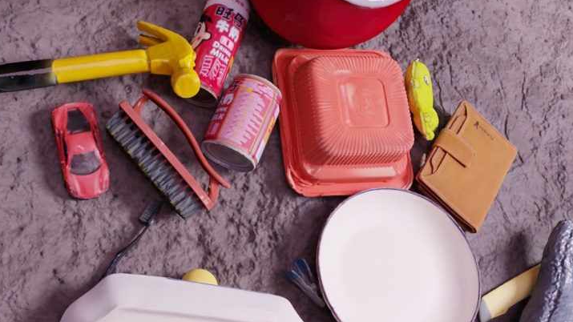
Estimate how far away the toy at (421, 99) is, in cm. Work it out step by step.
Edge pixels: (413, 60), (430, 141)
Physical size parallel to the image plane ≈ 9.9 cm
Apparent size = √((430 - 413)² + (141 - 60)²) = 83 px
Focal length ≈ 740 px
Depth = focal length · physical size / apparent size = 740 · 9.9 / 83 = 88.3 cm
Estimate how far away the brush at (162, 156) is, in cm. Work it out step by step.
Edge pixels: (124, 101), (213, 205)
Physical size parallel to the image plane ≈ 14.8 cm
Apparent size = √((213 - 124)² + (205 - 101)²) = 137 px
Depth = focal length · physical size / apparent size = 740 · 14.8 / 137 = 79.9 cm
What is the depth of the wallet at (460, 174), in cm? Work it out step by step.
Edge pixels: (488, 121), (441, 206)
Physical size parallel to the image plane ≈ 11.9 cm
Apparent size = √((488 - 441)² + (206 - 121)²) = 97 px
Depth = focal length · physical size / apparent size = 740 · 11.9 / 97 = 90.8 cm
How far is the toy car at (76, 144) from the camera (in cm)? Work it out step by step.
Edge pixels: (69, 103), (92, 198)
Physical size parallel to the image plane ≈ 10.4 cm
Apparent size = √((92 - 69)² + (198 - 103)²) = 98 px
Depth = focal length · physical size / apparent size = 740 · 10.4 / 98 = 78.5 cm
